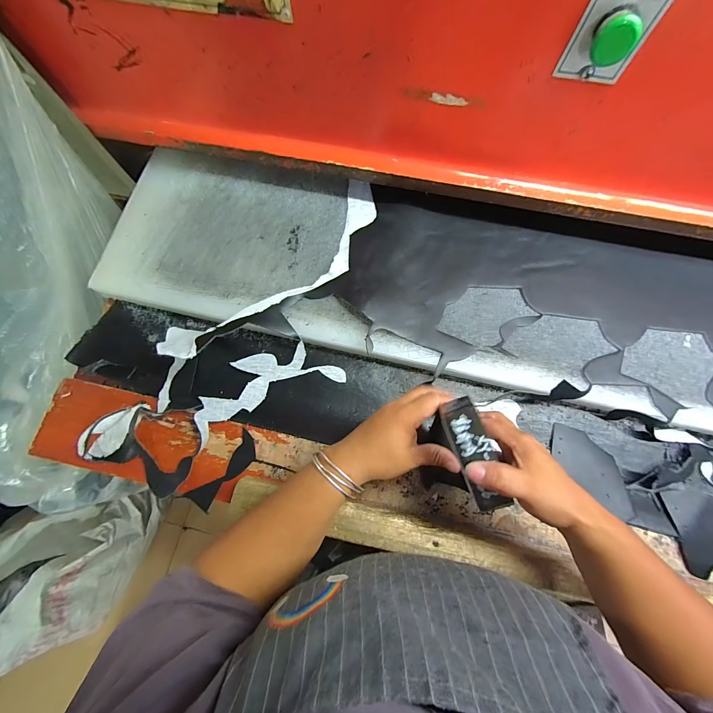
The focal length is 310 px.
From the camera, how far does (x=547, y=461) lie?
29.3 cm

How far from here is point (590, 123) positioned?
346 millimetres

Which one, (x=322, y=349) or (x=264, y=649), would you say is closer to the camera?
(x=264, y=649)

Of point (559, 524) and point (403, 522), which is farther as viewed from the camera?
point (403, 522)

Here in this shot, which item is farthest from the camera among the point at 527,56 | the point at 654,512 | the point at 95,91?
the point at 95,91

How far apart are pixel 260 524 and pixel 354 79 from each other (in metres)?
0.486

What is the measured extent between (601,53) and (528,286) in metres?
0.254

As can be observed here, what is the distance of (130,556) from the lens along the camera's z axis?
40.58 inches

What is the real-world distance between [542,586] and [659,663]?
10.0 centimetres

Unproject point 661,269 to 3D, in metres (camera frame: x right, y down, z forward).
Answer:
(0.464, -0.133, 0.469)

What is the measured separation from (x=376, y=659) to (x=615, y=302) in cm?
52.7

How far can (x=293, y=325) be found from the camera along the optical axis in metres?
0.448

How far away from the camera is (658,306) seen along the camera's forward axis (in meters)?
0.459

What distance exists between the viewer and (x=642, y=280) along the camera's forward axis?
18.27 inches

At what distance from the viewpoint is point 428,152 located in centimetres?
40.9

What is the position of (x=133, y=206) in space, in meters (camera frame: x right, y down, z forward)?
(-0.356, -0.240, 0.493)

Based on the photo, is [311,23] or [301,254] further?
[301,254]

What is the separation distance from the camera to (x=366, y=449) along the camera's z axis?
0.313 metres

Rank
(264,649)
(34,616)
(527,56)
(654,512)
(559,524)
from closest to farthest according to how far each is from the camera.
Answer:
(264,649) < (559,524) < (527,56) < (654,512) < (34,616)

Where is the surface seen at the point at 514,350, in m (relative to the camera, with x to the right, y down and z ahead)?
(0.224, -0.008, 0.438)

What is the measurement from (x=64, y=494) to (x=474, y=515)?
0.680m

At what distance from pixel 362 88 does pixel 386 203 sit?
15.9 centimetres

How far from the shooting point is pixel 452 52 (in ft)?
1.013
